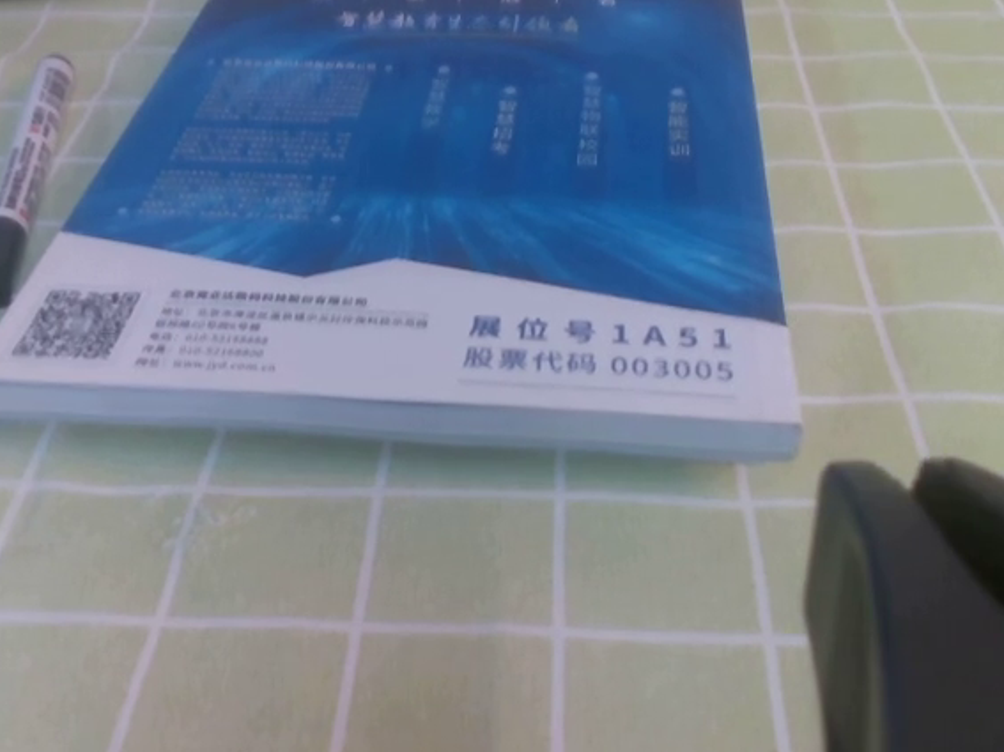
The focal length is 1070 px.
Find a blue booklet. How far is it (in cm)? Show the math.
Pixel: (429, 177)
Opposite edges: (90, 183), (768, 199)
Size in pixels = √((768 - 90)² + (199 - 183)²) = 678 px
Real size ≈ 21.0 cm
Depth = focal length · real size / size in pixels = 1070 · 21.0 / 678 = 33.1 cm
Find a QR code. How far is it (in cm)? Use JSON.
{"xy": [78, 324], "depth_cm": 29.2}
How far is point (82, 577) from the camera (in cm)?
26.8
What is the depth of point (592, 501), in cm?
27.9
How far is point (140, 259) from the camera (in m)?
0.312
